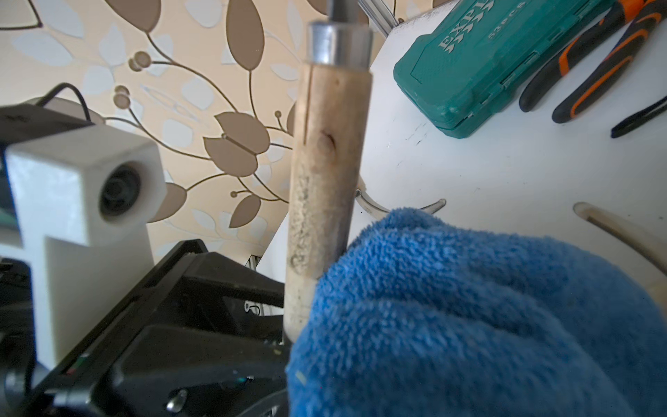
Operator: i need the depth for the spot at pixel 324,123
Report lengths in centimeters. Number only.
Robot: 6.3
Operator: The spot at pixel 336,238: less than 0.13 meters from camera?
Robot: Yes
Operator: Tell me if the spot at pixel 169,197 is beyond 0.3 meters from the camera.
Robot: Yes
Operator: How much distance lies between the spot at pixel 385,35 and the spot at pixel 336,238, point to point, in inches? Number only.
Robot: 28.7
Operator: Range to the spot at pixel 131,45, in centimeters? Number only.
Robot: 47.4
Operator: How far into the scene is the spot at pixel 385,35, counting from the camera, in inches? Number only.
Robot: 25.3
